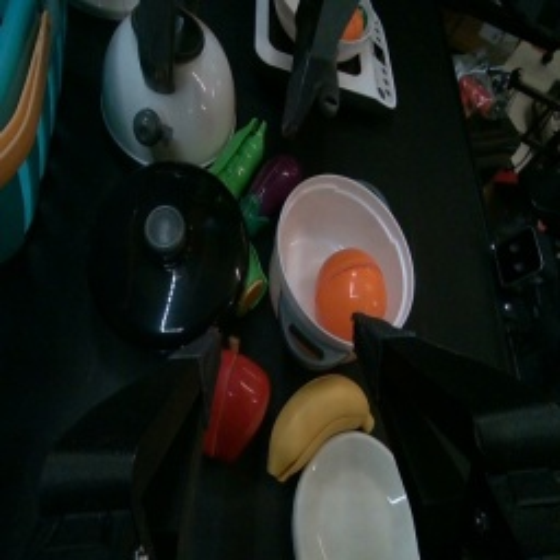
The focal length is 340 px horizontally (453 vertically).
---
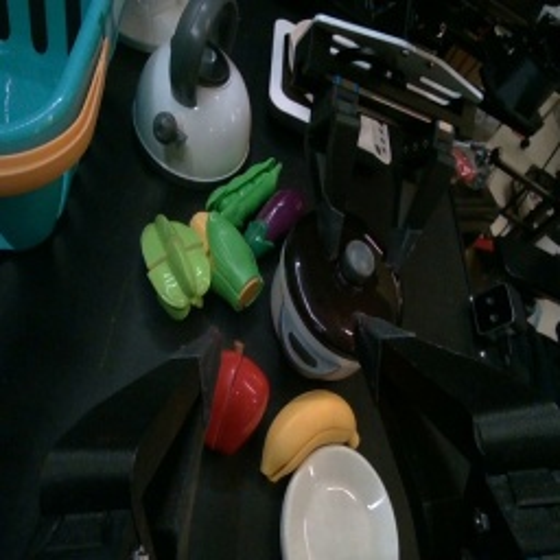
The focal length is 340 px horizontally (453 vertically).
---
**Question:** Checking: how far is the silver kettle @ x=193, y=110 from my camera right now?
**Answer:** Approximately 29.0cm.

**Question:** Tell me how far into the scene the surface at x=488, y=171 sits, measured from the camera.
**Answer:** Approximately 87.9cm.

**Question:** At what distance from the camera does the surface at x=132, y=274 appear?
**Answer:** Approximately 27.4cm.

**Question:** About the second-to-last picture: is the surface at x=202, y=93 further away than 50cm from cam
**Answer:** No.

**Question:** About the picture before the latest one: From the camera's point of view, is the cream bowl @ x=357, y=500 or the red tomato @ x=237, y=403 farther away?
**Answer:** The cream bowl.

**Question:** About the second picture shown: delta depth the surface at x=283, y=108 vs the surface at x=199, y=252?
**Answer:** Approximately 12.6cm.

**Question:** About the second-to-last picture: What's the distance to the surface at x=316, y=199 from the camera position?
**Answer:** Approximately 28.3cm.

